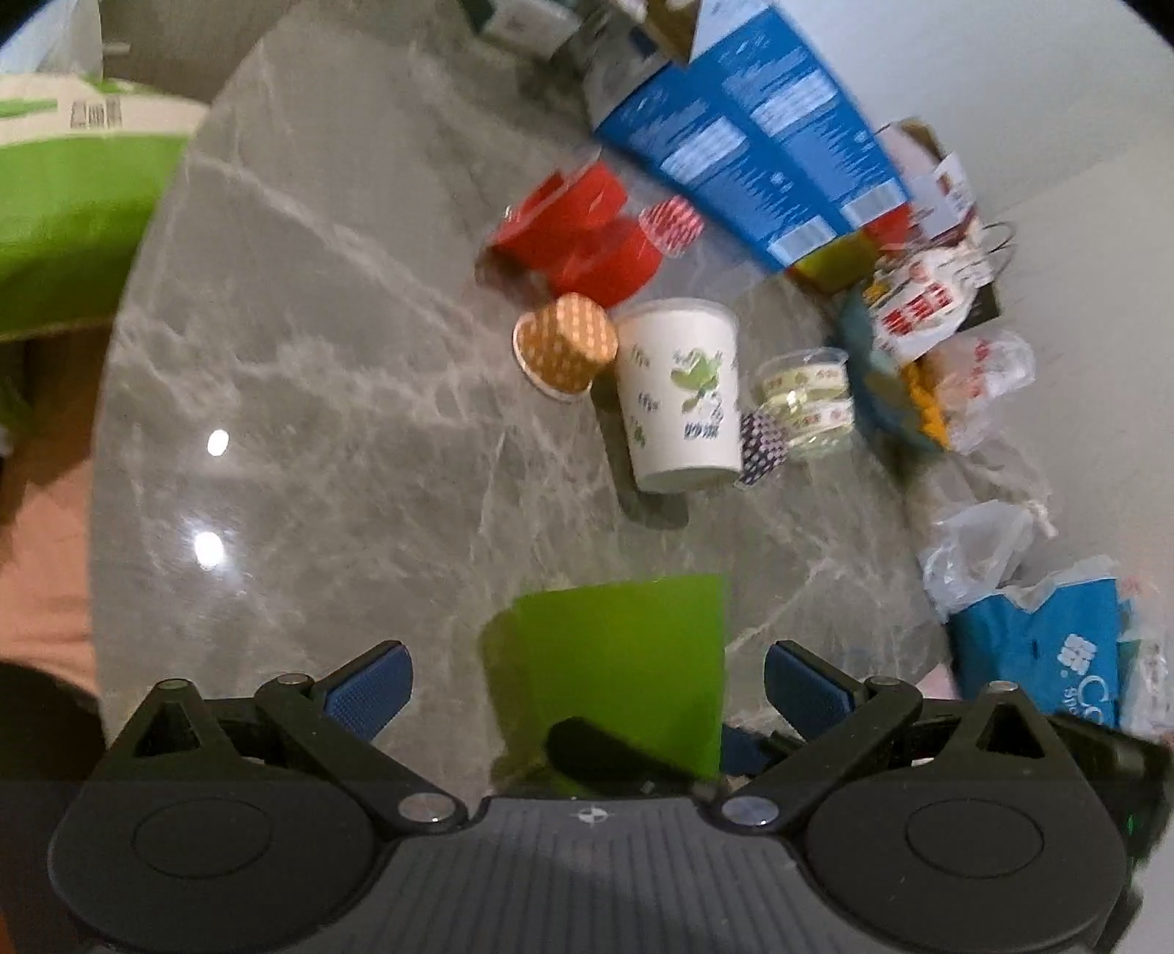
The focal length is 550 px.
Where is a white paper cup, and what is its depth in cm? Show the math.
Pixel: (679, 346)
Opposite edges: (673, 299), (683, 491)
Apparent size = sqrt((683 - 673)^2 + (491 - 299)^2) = 192 px
Actual size: about 9.0 cm
Distance = focal length * actual size / apparent size = 550 * 9.0 / 192 = 25.8 cm
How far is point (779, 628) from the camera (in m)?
0.321
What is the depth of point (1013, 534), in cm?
58.9
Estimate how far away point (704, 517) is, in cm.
30.2
